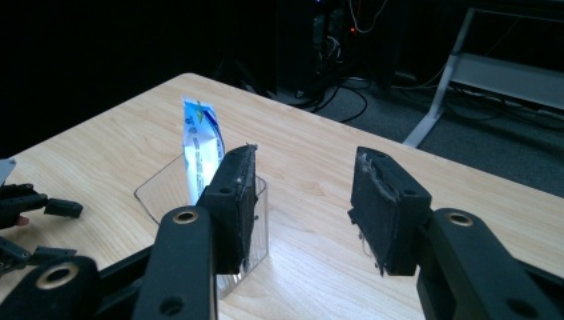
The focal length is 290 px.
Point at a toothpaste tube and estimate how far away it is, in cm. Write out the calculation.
Pixel: (202, 142)
Edges: (183, 151), (224, 147)
Size in pixels = √((224 - 183)² + (151 - 147)²) = 41 px
Actual size ≈ 4.4 cm
Depth = focal length × actual size / size in pixels = 290 × 4.4 / 41 = 31.1 cm
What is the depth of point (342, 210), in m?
0.39
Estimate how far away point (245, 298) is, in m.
0.31
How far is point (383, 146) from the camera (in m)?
0.49
